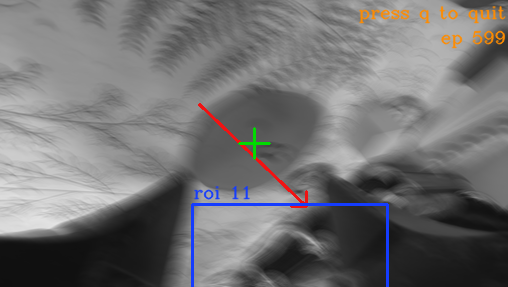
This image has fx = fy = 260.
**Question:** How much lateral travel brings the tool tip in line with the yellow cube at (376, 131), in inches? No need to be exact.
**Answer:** right by 3

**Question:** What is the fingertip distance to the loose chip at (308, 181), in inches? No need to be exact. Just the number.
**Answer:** 3

